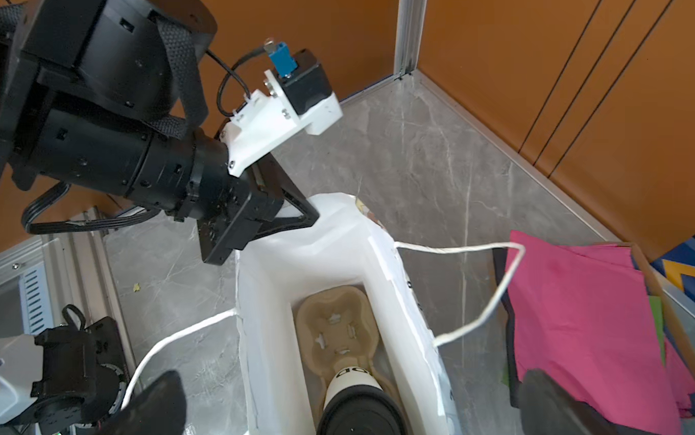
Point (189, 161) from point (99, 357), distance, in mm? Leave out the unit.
434
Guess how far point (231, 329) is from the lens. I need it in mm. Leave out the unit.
527
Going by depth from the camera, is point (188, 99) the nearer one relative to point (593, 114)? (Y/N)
Y
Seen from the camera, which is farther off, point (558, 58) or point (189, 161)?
point (558, 58)
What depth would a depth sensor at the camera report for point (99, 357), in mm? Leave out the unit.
508
